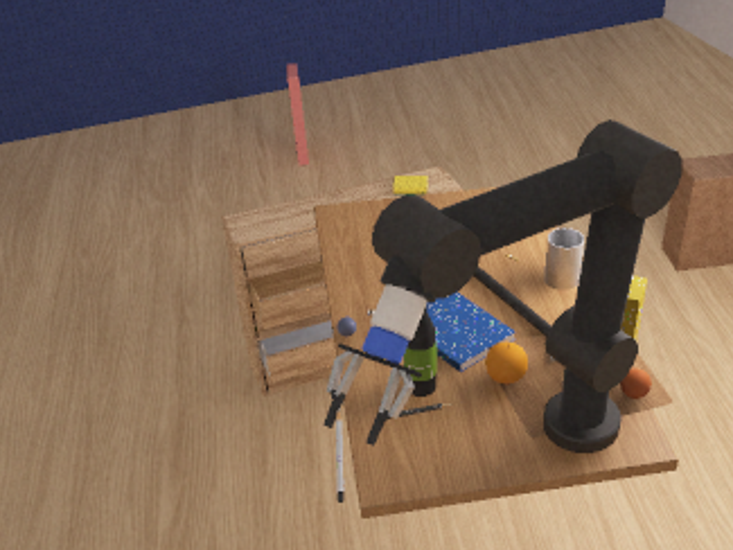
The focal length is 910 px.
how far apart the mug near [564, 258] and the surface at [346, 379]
Roughly 2.6 ft.
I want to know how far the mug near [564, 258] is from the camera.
Roughly 6.2 ft.
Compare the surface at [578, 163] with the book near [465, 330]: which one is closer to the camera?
The surface at [578, 163].
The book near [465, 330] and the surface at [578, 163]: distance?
Roughly 2.0 ft.
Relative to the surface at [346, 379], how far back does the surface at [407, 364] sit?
Roughly 1.4 ft.
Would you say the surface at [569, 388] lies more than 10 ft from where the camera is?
No.
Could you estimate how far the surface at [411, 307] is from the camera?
Roughly 4.1 ft.
